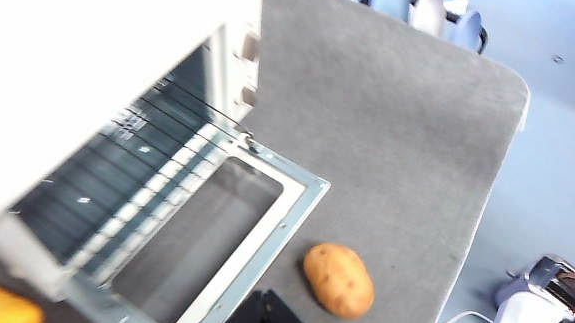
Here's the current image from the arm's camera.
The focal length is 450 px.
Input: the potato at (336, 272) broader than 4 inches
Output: no
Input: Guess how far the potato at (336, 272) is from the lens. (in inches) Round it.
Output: 20 inches
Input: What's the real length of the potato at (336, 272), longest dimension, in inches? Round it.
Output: 4 inches
